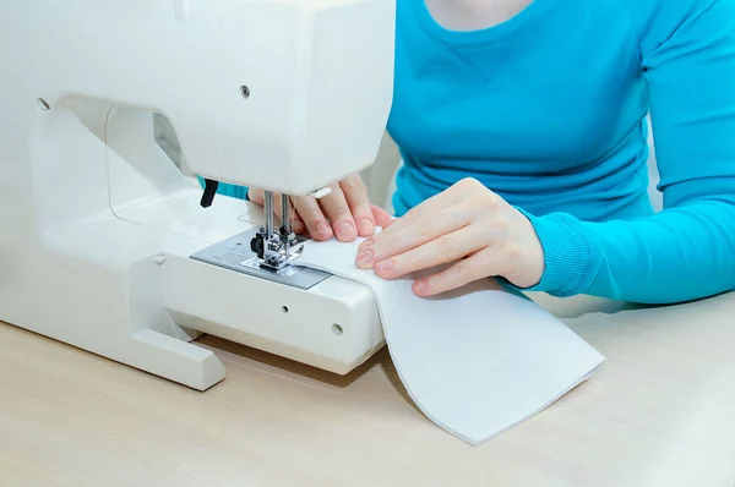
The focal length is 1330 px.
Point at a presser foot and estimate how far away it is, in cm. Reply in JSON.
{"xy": [276, 249], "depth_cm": 104.0}
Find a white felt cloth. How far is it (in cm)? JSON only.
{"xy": [469, 348], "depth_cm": 103.9}
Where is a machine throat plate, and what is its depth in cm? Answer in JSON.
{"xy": [250, 262], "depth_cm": 104.8}
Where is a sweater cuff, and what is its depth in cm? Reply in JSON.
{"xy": [562, 255], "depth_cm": 109.1}
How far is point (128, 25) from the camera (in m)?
0.994
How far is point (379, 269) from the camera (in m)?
1.027
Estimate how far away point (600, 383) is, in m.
1.041
